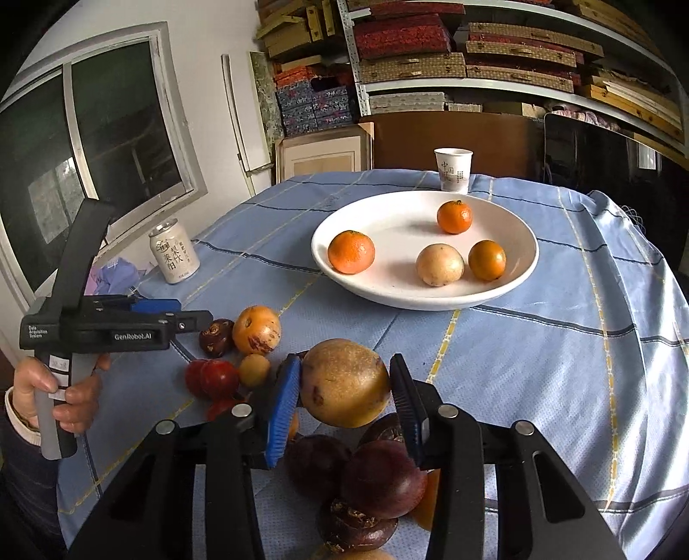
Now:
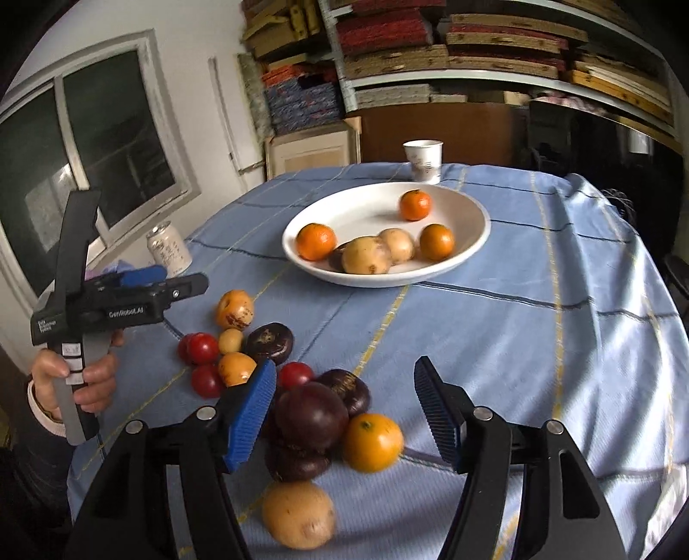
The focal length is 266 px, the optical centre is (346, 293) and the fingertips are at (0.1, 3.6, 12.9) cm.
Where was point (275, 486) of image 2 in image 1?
[334, 557]
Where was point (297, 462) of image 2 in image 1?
[362, 532]
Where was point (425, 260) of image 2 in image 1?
[476, 280]
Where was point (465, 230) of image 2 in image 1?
[514, 248]
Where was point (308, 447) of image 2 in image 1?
[378, 515]
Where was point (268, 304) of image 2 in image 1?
[296, 324]
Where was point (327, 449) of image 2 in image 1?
[400, 516]
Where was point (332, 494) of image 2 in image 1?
[396, 554]
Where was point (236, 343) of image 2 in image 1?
[261, 372]
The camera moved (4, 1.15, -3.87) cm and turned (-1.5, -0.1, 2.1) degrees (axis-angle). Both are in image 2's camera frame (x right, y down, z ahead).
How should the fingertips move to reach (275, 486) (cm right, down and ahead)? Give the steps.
In image 1: (334, 557)
Lens distortion: too large to triangulate
Depth by eye ≈ 12.1 cm
Right of the camera ≈ -4.1 cm
Down from the camera ≈ 11.2 cm
Offset = (right, down, depth) - fingertips = (-4.1, 11.2, 12.1) - (0.1, 3.6, 12.9) = (-4.2, 7.6, -0.8) cm
Is that point where the fingertips would close? no
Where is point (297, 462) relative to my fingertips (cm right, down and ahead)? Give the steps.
In image 1: (362, 532)
Lens distortion: too large to triangulate
Depth by eye ≈ 12.6 cm
Right of the camera ≈ -2.8 cm
Down from the camera ≈ 9.5 cm
Offset = (right, down, depth) - fingertips = (-2.8, 9.5, 12.6) - (0.1, 3.6, 12.9) = (-2.9, 5.9, -0.3) cm
Is that point where the fingertips would close? no
